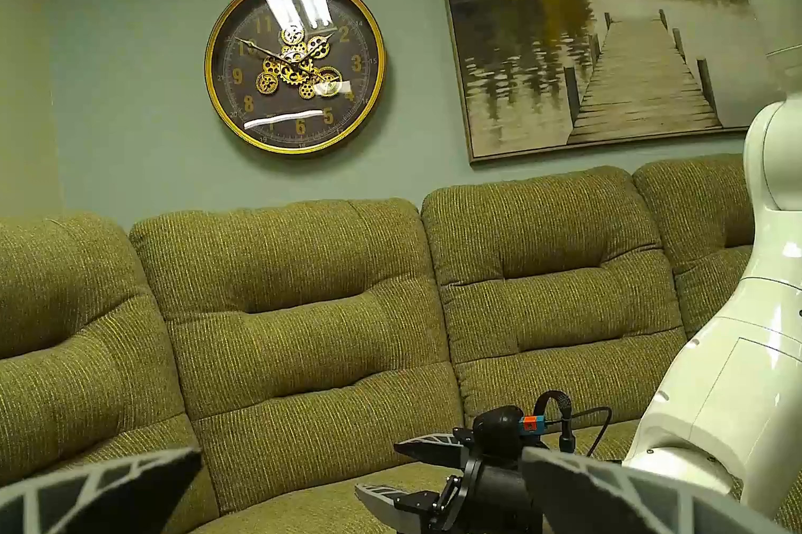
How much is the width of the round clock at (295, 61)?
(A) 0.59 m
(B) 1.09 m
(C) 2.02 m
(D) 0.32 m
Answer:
A
